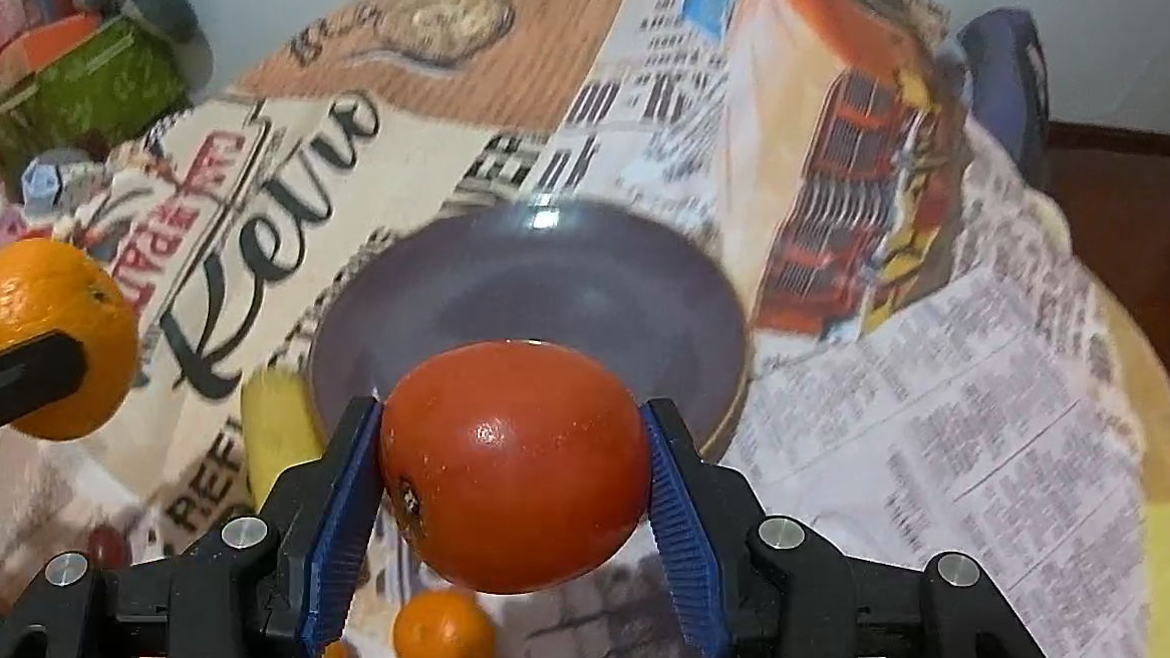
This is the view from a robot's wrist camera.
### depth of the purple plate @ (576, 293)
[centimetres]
30.1 cm.

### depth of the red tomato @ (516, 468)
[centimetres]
9.0 cm.

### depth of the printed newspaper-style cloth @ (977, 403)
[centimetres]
20.5 cm.

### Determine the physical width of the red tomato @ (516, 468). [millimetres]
45 mm.

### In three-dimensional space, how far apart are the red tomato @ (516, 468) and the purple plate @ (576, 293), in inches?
8.4 in.

